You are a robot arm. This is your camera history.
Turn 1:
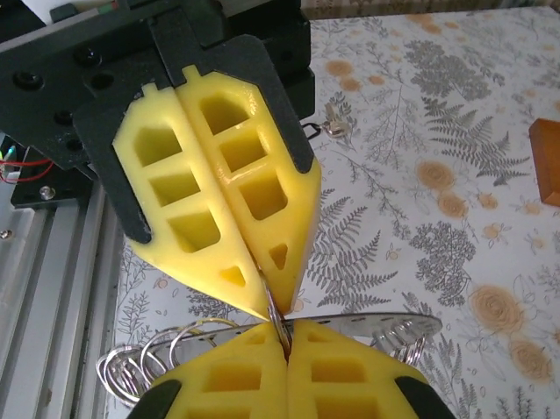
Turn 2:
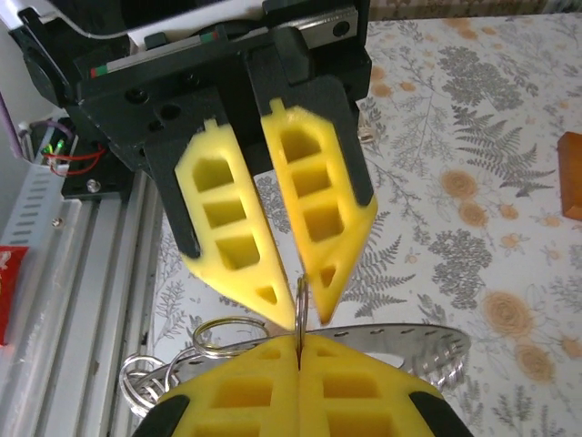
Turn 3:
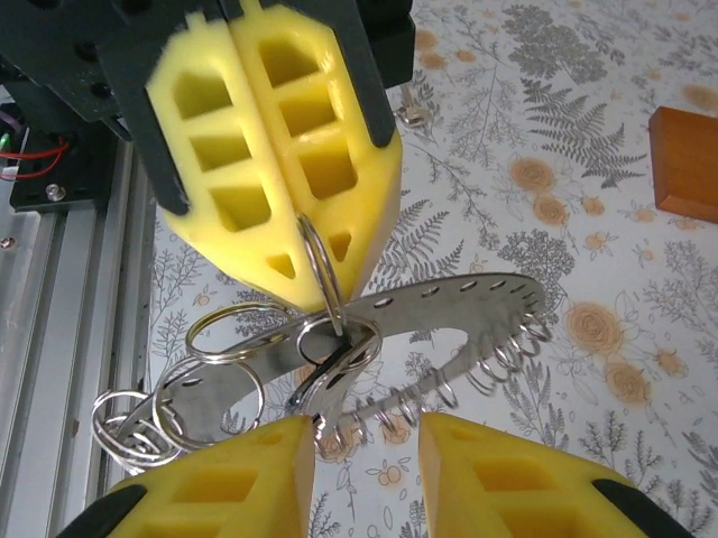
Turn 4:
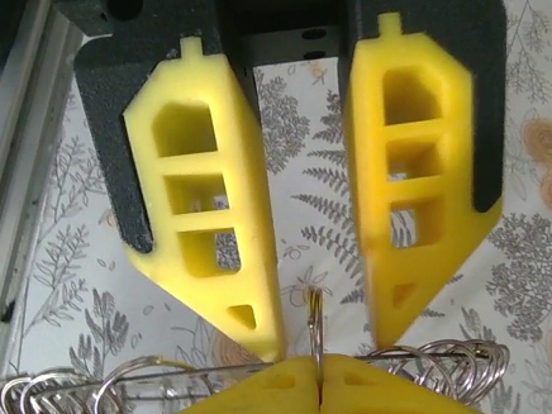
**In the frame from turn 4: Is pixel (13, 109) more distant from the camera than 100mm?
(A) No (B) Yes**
B

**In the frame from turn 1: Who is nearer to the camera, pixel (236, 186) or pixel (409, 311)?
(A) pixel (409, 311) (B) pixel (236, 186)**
B

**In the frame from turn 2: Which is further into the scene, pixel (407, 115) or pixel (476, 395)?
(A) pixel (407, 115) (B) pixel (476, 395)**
A

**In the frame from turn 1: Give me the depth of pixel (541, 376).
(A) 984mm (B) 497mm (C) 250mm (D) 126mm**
C

